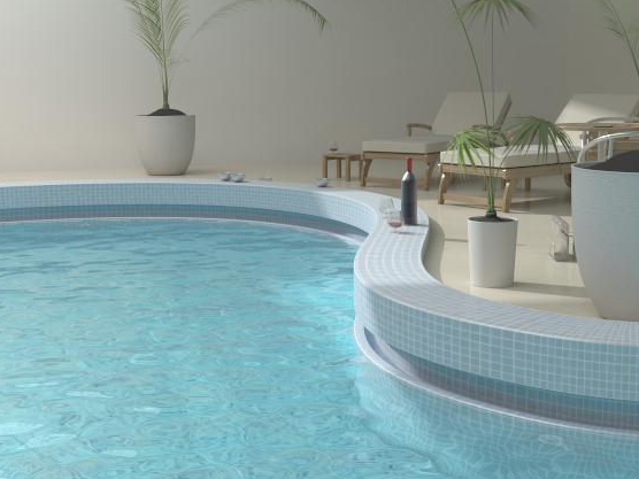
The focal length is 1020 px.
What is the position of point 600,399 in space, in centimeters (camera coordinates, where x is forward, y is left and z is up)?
(381, -104, -59)

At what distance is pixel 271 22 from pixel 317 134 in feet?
4.83

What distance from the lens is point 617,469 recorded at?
339 cm

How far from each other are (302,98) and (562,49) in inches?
140

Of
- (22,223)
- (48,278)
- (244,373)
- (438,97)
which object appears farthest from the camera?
(438,97)

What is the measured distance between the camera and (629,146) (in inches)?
214

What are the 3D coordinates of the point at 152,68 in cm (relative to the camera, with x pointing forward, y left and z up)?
(1177, 195, 200)

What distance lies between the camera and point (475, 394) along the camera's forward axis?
13.6 feet

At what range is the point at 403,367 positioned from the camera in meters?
4.56

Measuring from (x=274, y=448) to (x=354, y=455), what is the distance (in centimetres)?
29

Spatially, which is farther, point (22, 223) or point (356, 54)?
point (356, 54)

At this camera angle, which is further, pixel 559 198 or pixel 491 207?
pixel 559 198

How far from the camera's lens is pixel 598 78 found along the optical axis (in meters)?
12.6

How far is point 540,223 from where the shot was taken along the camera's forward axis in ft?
23.5

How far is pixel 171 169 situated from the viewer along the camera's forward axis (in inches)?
428

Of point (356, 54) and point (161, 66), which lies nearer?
point (161, 66)

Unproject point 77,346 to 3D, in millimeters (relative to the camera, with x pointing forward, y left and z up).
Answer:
(4957, 1176, -518)

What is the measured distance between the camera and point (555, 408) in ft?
12.8

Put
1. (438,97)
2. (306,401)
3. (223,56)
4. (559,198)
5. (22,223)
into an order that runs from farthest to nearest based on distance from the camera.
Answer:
(438,97) > (223,56) > (22,223) > (559,198) > (306,401)

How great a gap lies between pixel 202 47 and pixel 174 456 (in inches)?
352

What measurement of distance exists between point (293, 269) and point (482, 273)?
2136mm

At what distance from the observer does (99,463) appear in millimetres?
3457

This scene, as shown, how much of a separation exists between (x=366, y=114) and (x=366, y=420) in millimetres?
9002
